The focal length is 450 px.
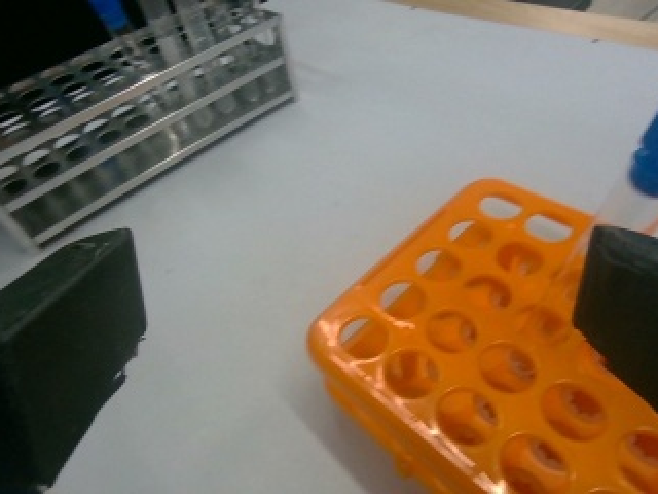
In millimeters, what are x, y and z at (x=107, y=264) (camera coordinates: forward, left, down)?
(75, 37, 3)

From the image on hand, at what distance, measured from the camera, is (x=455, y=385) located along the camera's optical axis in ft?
0.481

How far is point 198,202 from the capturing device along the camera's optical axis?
1.039 feet

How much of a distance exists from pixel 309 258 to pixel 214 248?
0.209 ft

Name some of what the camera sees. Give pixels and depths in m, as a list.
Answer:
- metal rack [126, 114]: 0.328 m

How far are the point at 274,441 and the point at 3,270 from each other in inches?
9.27

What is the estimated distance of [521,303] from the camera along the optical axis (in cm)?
16.4

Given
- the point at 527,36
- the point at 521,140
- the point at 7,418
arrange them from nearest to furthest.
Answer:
the point at 7,418
the point at 521,140
the point at 527,36

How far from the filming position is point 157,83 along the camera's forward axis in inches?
12.09

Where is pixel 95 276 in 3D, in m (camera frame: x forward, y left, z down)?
(0.072, 0.038, 0.005)

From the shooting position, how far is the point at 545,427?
0.133 metres

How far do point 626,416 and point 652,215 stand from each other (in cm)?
6.3

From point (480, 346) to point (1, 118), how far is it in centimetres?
33.0

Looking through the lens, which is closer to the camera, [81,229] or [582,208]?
[582,208]

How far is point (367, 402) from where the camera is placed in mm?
151

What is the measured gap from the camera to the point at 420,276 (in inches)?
7.08

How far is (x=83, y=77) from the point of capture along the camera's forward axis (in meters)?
0.320

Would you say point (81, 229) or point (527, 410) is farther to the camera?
point (81, 229)
